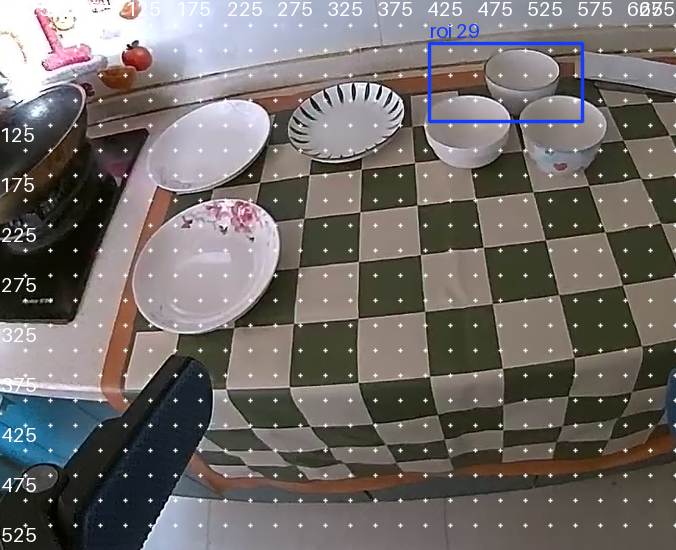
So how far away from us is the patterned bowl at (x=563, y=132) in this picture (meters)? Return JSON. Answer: {"result_m": 0.673}
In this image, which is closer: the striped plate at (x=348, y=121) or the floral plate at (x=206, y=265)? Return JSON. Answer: {"result": "floral plate"}
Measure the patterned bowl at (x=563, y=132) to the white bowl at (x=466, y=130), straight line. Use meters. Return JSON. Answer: {"result_m": 0.135}
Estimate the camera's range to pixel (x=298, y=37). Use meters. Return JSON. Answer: {"result_m": 0.855}
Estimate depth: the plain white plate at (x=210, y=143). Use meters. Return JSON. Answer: {"result_m": 0.872}
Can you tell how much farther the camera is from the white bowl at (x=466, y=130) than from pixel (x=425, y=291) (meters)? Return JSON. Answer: {"result_m": 0.113}
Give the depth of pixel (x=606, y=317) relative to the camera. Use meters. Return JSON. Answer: {"result_m": 0.540}
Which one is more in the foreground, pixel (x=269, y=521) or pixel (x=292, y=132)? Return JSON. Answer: {"result": "pixel (x=292, y=132)"}
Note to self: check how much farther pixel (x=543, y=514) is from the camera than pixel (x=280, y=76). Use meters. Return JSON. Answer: {"result_m": 0.213}
